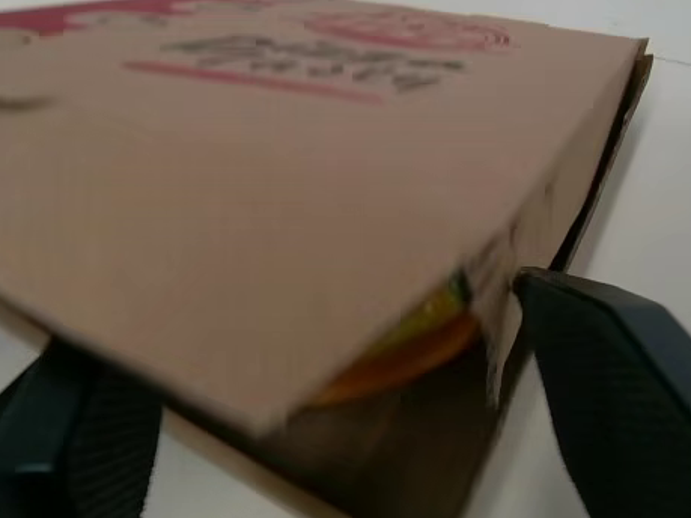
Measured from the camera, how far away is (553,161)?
0.109 metres

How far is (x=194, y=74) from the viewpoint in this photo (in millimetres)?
137

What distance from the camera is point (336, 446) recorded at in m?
0.160

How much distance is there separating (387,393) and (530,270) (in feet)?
0.241

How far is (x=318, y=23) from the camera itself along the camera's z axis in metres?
0.212

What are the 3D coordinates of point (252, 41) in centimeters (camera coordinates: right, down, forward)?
(-2.9, -6.6, 17.5)

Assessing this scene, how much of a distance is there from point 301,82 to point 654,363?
10.2cm

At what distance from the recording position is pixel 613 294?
0.269ft

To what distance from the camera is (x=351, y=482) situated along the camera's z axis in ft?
0.505

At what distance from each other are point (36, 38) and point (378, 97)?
0.096 m

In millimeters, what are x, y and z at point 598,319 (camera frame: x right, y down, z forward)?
(32, 8, 78)

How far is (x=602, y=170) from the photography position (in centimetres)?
22.7

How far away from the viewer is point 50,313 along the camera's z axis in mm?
61

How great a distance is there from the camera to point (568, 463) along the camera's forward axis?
8.7cm

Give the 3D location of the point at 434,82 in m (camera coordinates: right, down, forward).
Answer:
(0.023, -0.046, 0.152)
